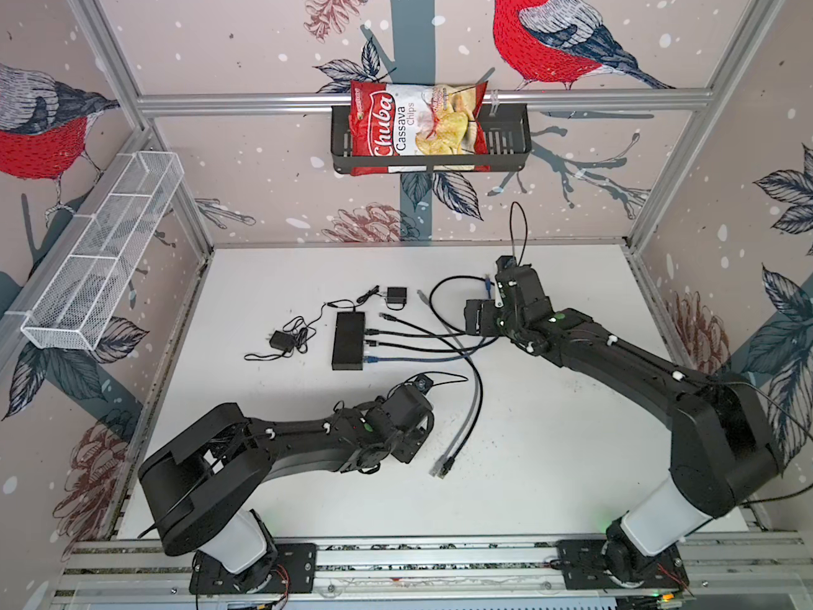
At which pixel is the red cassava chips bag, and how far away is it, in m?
(384, 118), 0.907 m
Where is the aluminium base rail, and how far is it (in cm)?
(728, 572), 74.3 cm
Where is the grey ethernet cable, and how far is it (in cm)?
(435, 463), 85.7 cm
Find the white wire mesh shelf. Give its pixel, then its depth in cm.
(104, 249), 80.8 cm
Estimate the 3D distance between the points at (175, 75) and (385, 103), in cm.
44.0
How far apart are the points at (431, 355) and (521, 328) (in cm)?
36.0
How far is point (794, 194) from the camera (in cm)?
76.7
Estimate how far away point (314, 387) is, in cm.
100.3
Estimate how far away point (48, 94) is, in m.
0.757
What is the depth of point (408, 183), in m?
1.164
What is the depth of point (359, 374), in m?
0.991
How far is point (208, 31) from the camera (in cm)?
89.6
